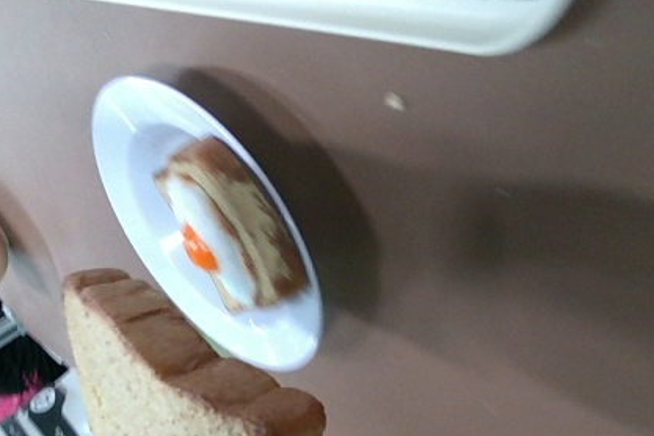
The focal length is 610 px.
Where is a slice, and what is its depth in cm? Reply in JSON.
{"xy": [190, 422], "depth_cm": 15.2}
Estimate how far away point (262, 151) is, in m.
0.360
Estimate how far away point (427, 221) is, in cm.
30.0
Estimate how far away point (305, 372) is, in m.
0.491
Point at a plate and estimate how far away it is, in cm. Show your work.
Position in the image: (145, 119)
Edge pixels: (113, 81), (302, 365)
Size in pixels = sqrt((302 - 113)**2 + (365 - 81)**2) = 341 px
True size ~ 21.3 cm
Distance from the camera = focal length * true size / size in pixels = 610 * 21.3 / 341 = 38.1 cm
